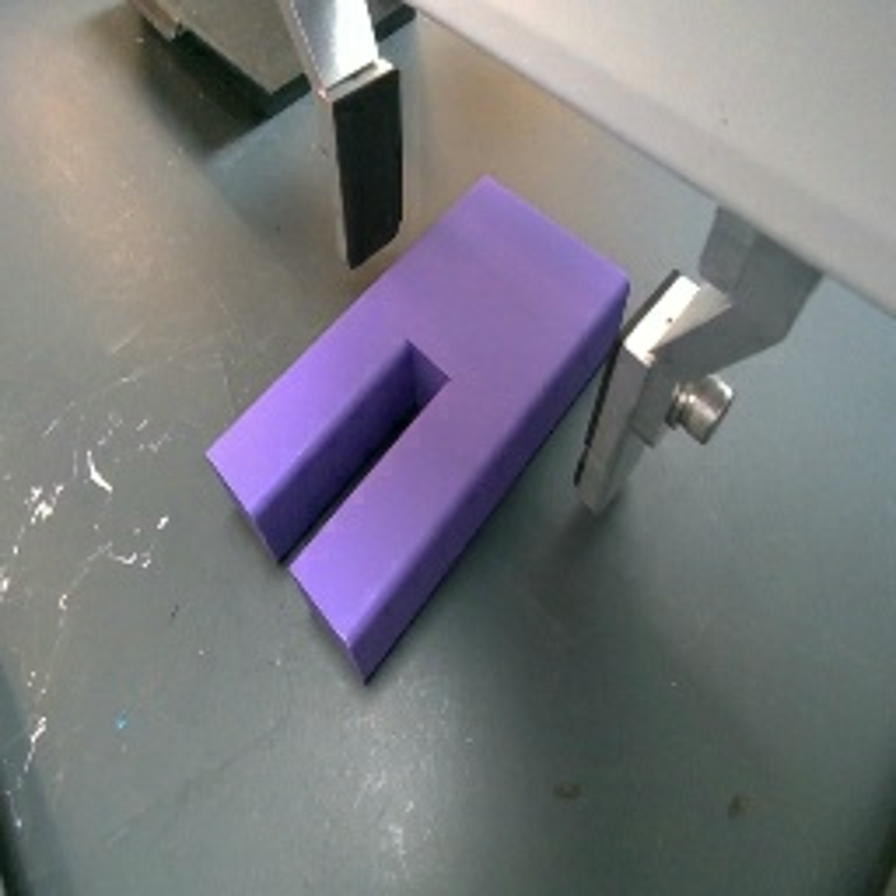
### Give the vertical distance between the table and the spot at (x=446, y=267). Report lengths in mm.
20 mm

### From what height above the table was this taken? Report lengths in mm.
124 mm

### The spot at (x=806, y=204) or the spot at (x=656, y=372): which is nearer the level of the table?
the spot at (x=656, y=372)

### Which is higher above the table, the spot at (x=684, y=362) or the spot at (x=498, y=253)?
the spot at (x=684, y=362)

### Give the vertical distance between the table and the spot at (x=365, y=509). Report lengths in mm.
20 mm

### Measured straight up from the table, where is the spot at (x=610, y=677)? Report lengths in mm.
0 mm

